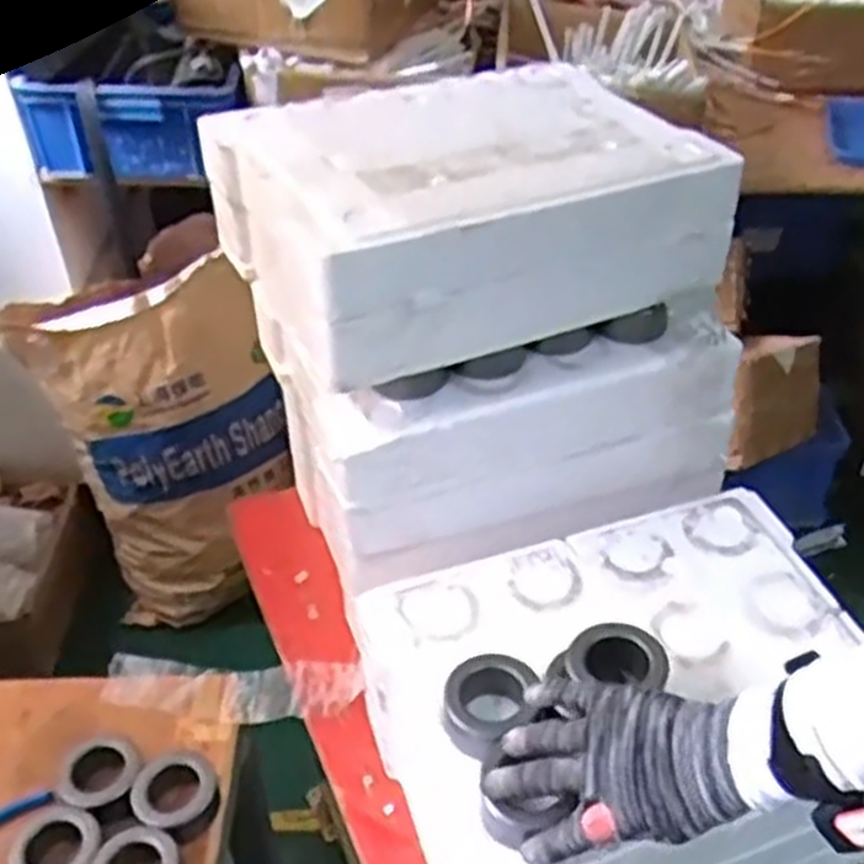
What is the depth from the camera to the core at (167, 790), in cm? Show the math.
Opposite edges: (129, 791), (218, 790)
Real size across the view ≈ 7.7 cm
Size in pixels = √((218 − 129)² + (791 − 790)²) = 89 px
Focal length ≈ 960 px
Depth = focal length × real size / size in pixels = 960 × 7.7 / 89 = 83.1 cm
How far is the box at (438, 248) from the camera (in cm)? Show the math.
Opposite edges: (220, 245), (742, 157)
Real size across the view ≈ 46.7 cm
Size in pixels = √((742 − 220)² + (245 − 157)²) = 529 px
Depth = focal length × real size / size in pixels = 960 × 46.7 / 529 = 84.7 cm
